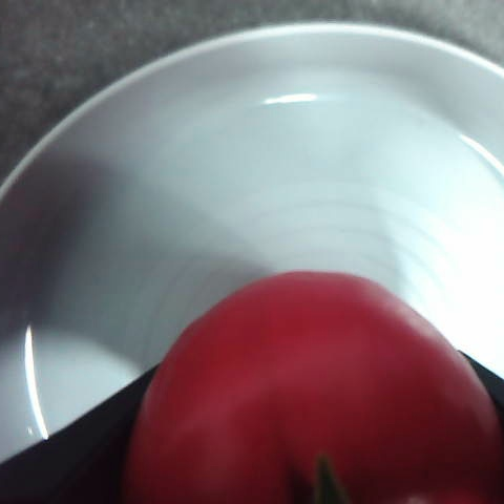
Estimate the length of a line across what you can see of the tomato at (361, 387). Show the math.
True span ≈ 6.1 cm
Opposite edges: (148, 387), (483, 387)
Span in pixels = 483 - 148 = 335 px
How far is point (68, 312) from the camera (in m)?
0.125
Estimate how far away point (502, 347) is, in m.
0.151
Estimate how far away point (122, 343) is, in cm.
13.1
